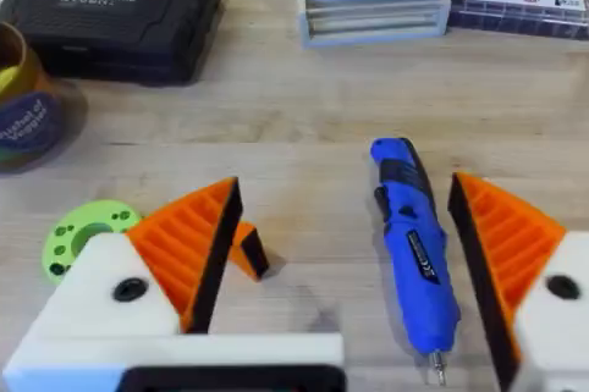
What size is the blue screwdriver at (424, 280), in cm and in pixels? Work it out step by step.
Real size ≈ 21.0 cm
Edge pixels: (391, 138), (444, 364)
Size in pixels = √((444 − 391)² + (364 − 138)²) = 232 px
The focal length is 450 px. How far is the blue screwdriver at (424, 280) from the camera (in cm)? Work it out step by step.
Depth = focal length × real size ÷ size in pixels = 450 × 21.0 ÷ 232 = 40.7 cm
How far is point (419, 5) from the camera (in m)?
0.542
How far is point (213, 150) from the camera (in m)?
0.482
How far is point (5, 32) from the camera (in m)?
0.443
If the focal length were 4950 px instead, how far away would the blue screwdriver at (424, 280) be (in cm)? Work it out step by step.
Depth = focal length × real size ÷ size in pixels = 4950 × 21.0 ÷ 232 = 448.1 cm
